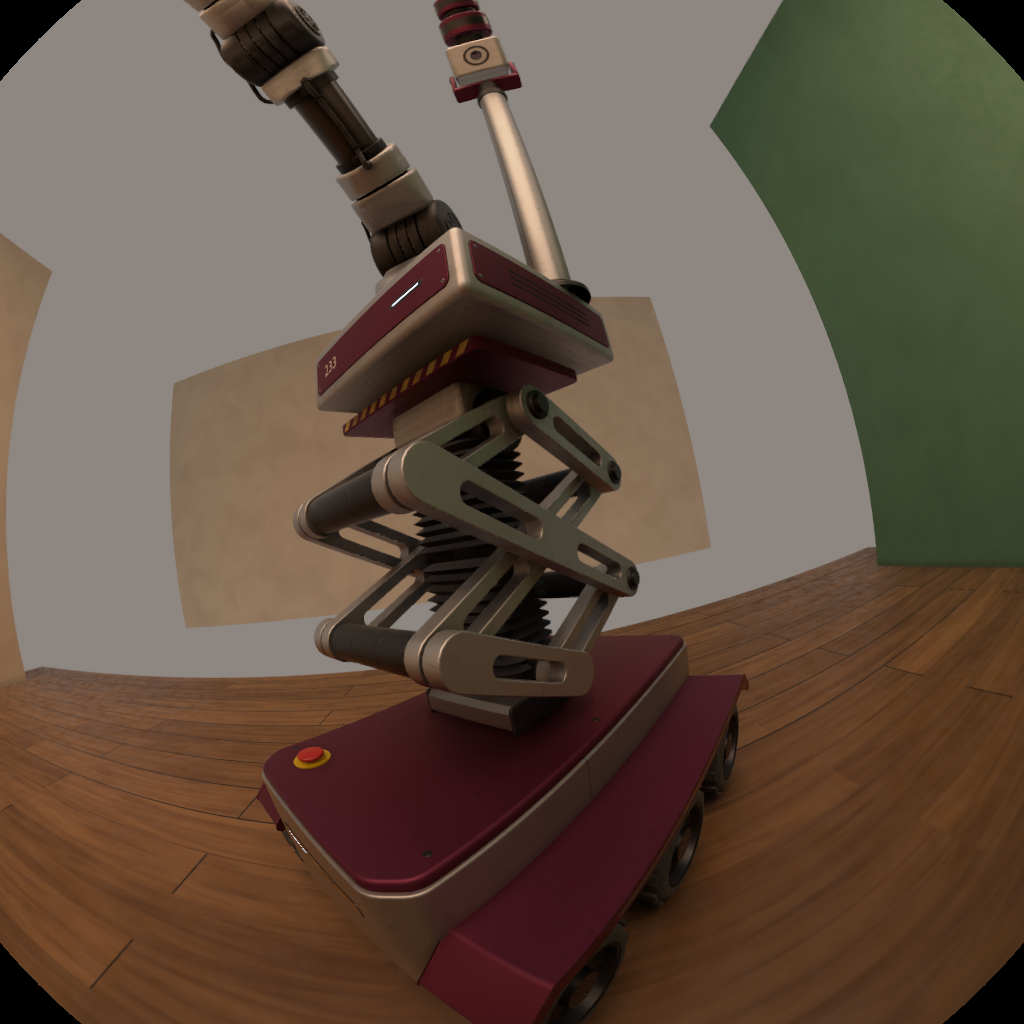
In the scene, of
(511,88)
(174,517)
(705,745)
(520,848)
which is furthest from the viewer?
(174,517)

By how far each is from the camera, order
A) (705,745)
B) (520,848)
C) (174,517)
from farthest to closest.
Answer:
1. (174,517)
2. (705,745)
3. (520,848)

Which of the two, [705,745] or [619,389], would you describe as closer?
[705,745]

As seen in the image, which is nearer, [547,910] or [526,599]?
[547,910]

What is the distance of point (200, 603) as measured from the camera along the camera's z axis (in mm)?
3493

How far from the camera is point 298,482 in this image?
12.121 ft

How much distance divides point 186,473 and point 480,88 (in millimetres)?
4834

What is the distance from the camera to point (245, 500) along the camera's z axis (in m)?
3.630

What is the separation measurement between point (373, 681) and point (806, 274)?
2928 millimetres

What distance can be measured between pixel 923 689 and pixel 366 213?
1.343m

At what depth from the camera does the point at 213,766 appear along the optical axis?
0.707 metres

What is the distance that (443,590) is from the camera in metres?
0.474

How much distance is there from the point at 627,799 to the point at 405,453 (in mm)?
393

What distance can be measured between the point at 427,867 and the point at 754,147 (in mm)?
3131

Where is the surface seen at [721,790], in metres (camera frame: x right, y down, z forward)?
(0.344, 0.457, 0.489)

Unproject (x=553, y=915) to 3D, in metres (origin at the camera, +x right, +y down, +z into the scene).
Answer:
(0.031, 0.303, 0.193)

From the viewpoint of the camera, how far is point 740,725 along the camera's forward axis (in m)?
0.684

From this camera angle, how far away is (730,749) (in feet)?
1.694

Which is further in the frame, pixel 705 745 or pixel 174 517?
pixel 174 517

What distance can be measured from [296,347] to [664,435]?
4.150m

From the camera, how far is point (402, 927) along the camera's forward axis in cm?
17.5

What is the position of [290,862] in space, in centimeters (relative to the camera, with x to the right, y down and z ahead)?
(-37.0, 58.5, 41.8)

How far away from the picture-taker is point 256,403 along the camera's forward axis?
371.1cm
